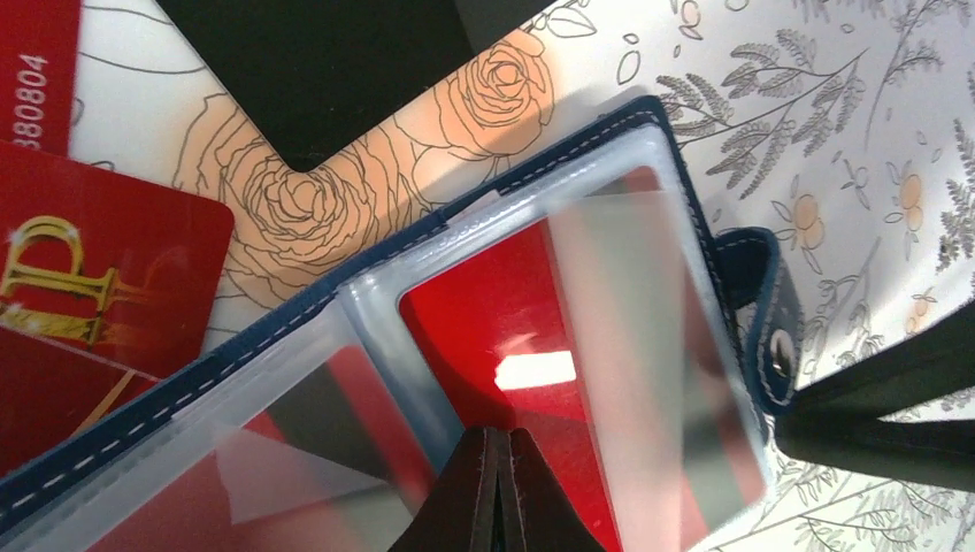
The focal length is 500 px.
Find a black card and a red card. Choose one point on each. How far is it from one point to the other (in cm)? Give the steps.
Black card: at (320, 63), depth ≈ 8.1 cm
Red card: at (113, 247), depth ≈ 7.1 cm
Gap in the image plane ≈ 4.1 cm
Depth gap = 8.1 - 7.1 = 1.0 cm
Straight-line distance = √(gap in the image plane² + depth gap²) = √(4.1² + 1.0²) = 4.2 cm
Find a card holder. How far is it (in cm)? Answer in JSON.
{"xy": [73, 499], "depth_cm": 5.9}
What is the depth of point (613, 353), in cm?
9.7
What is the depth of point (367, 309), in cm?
8.0
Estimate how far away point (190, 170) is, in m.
0.075
